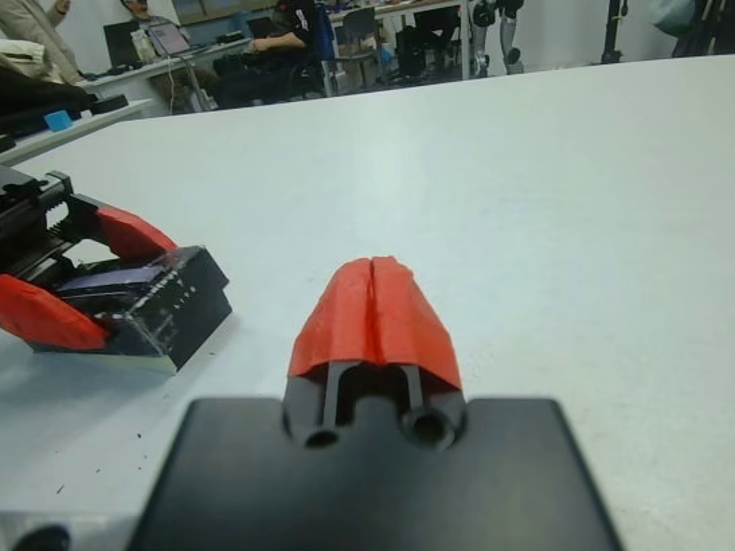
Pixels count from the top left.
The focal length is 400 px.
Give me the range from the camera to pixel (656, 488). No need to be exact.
Estimated at 10 cm.
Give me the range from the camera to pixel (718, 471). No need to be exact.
Estimated at 11 cm.
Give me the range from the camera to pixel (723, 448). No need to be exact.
Estimated at 11 cm.
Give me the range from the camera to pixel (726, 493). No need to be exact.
Estimated at 10 cm.
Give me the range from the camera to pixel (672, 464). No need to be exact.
Estimated at 11 cm.
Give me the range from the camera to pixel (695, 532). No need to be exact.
Estimated at 9 cm.
